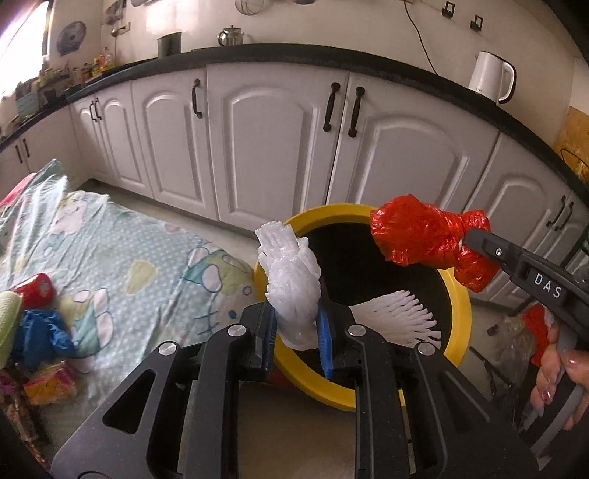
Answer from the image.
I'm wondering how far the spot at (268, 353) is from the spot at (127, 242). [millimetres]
Looks like 197 millimeters.

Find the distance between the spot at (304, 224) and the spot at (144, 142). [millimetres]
About 859 millimeters apart.

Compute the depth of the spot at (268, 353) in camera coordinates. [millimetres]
Somewhere near 73 millimeters.

